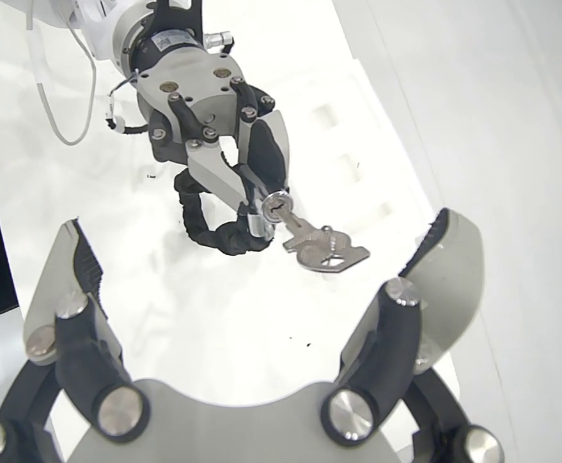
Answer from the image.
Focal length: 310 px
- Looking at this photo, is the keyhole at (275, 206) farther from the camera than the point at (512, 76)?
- No
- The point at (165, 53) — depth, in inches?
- 8.2 in
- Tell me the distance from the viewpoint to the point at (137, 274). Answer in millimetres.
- 416 mm
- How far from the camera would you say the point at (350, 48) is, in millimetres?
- 1203 mm
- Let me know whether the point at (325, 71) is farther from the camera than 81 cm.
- No
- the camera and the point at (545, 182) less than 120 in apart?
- Yes
